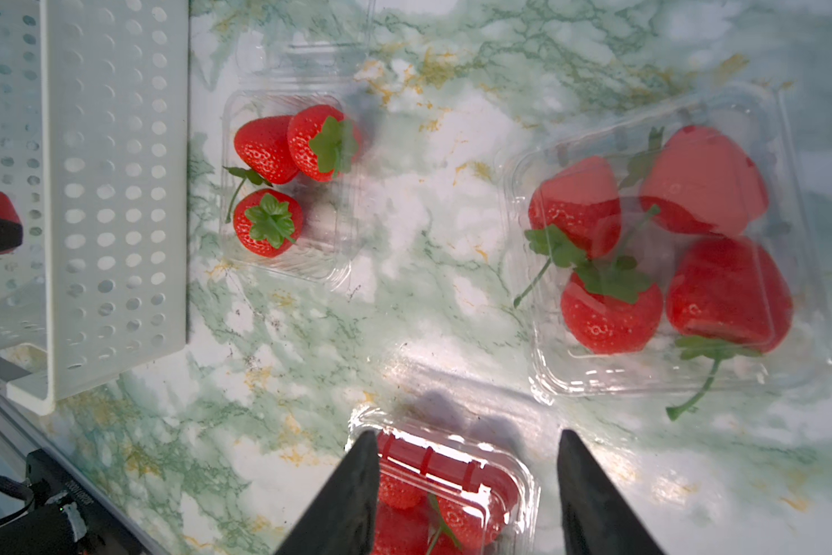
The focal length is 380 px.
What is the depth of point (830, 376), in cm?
15.0
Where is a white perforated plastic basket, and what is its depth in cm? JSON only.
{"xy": [51, 43], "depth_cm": 20.7}
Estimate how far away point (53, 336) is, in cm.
22.3
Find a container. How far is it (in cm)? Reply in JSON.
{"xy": [693, 177], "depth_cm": 13.6}
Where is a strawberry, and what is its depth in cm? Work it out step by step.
Pixel: (269, 219)
Edge pixels: (235, 207), (296, 236)
Span in pixels = √((296 - 235)² + (236 - 207)²) = 68 px
Actual span ≈ 3.9 cm
Distance = focal length · actual span / span in pixels = 380 · 3.9 / 68 = 21.8 cm
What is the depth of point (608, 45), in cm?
17.5
